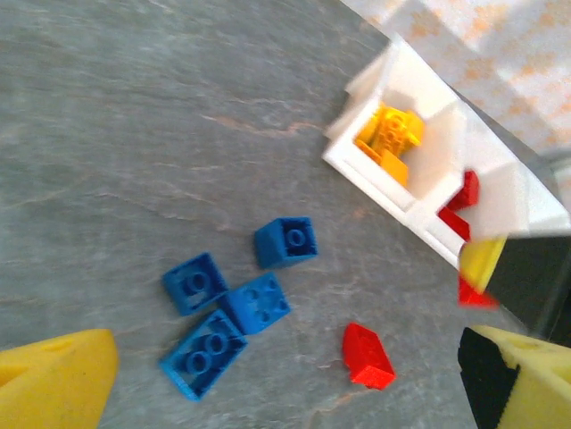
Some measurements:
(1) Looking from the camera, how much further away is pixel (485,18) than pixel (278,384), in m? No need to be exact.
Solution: 0.28 m
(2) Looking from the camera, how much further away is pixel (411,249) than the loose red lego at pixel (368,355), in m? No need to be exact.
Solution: 0.12 m
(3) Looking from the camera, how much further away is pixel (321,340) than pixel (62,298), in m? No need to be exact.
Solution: 0.09 m
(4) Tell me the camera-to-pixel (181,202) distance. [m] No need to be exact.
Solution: 0.27 m
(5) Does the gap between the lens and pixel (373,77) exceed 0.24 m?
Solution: yep
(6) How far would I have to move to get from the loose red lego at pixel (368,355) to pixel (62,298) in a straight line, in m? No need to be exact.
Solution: 0.22 m
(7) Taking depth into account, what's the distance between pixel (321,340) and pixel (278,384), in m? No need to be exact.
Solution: 0.05 m
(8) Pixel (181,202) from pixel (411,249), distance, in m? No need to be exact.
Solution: 0.27 m
